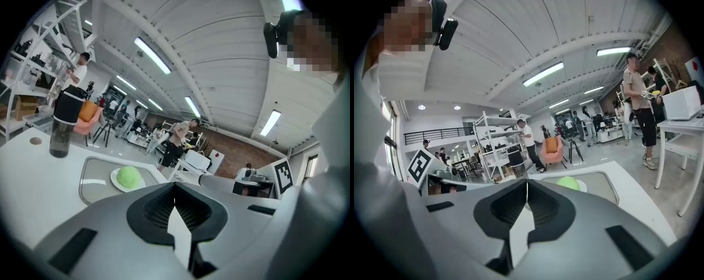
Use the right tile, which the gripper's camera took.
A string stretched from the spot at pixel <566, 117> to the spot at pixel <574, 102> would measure 1.28 m.
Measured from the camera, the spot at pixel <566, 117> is 4.77 m away.
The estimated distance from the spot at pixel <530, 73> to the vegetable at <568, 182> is 2.88 m.
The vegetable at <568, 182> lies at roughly 0.28 m from the camera.
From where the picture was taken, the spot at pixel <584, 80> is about 3.00 m away.
